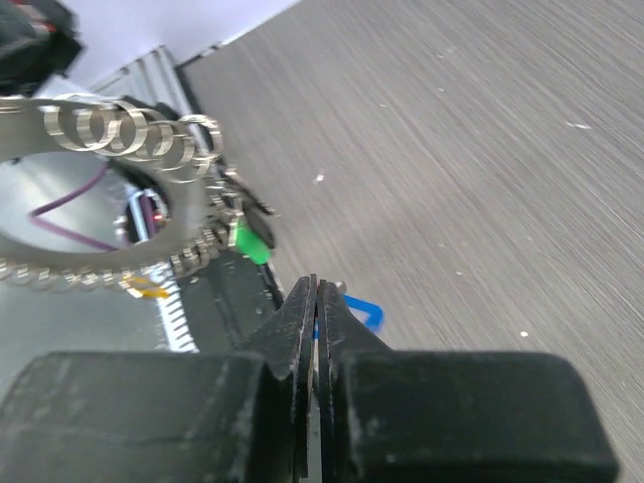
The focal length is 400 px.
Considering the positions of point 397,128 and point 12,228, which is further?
point 12,228

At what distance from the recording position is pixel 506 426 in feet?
0.101

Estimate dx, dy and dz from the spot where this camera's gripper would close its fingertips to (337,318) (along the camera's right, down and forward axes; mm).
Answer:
(6, 2, -48)

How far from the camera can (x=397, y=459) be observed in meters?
0.029

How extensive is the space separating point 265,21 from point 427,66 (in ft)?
0.937

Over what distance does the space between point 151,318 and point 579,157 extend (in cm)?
50.6

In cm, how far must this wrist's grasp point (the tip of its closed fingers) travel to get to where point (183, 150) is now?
8.8

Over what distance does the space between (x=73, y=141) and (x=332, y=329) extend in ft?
0.444

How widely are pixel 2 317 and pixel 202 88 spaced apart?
1.383ft

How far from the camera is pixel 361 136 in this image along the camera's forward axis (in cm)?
48.9

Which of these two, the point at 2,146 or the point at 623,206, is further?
the point at 623,206

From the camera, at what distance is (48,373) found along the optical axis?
0.033 metres

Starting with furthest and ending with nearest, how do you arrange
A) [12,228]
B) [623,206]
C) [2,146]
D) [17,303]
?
[12,228]
[17,303]
[623,206]
[2,146]

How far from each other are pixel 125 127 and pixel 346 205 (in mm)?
320

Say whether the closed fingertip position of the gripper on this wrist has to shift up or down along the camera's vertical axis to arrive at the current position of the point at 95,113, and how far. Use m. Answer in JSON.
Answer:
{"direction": "up", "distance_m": 0.068}

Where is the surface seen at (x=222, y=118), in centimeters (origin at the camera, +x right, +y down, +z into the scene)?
(-14.4, -17.6, 56.2)

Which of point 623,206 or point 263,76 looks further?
point 263,76

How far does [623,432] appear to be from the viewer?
313 mm

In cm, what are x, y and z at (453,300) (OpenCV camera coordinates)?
(12.7, 5.8, 38.6)

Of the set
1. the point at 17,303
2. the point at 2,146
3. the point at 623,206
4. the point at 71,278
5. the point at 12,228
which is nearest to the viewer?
the point at 2,146

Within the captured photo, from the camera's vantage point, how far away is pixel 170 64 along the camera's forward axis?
643 millimetres

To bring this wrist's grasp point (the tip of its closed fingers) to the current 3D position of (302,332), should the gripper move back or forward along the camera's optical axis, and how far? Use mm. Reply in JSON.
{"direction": "back", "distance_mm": 58}

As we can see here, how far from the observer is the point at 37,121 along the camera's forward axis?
0.153 meters

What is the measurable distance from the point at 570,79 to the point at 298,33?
1.231ft

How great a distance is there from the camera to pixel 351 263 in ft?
1.403

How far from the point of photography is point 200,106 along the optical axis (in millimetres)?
584

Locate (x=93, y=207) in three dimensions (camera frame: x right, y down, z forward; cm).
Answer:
(-32.7, -4.7, 55.6)
